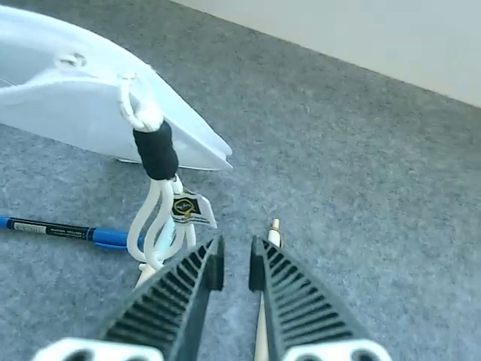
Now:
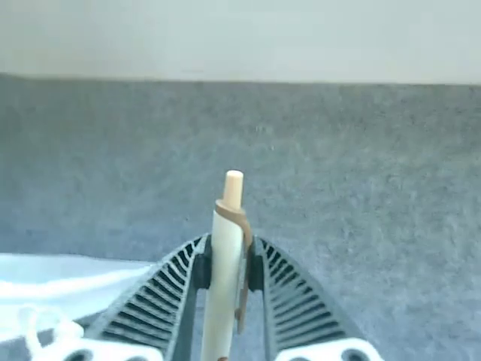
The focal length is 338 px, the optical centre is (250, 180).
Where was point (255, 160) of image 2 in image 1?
[288, 115]
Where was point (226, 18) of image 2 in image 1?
out of view
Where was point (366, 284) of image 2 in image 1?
[360, 250]
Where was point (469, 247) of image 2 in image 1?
[463, 250]
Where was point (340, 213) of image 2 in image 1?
[354, 184]
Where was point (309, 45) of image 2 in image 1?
[373, 27]
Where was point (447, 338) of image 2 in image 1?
[421, 317]
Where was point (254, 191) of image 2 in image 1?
[279, 140]
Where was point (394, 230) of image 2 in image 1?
[400, 215]
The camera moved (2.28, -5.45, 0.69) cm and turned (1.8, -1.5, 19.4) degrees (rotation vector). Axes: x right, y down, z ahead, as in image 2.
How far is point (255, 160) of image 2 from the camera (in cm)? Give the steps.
Match in image 1: (288, 115)
Lens distortion: small
Corrected for the turn = (288, 115) rotated by (-1.8, 1.5, -19.4) degrees = (275, 115)
Disparity in y = 115 - 160 = -45 px
Pixels from centre = 115 - 180 = -65 px
Depth = (focal length · move down - pixels from centre · move ahead) / disparity = (338 · (-5.45) - (-65) · 0.69) / (-45) = (-1842.1 - (-44.85)) / (-45) = -1797.25 / (-45) = 39.9 cm
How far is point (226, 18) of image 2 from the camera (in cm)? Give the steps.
Match in image 1: out of view, so can't triangulate
Depth ≈ 43.8 cm
